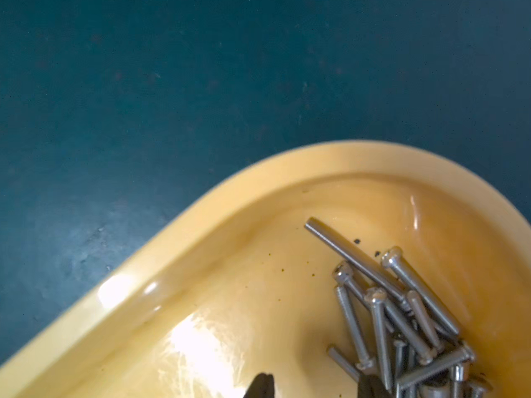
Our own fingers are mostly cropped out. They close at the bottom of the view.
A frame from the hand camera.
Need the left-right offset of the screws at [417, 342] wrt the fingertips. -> It comes to 45mm to the right.
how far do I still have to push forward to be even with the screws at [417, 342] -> Roughly 25mm ahead of the tips.
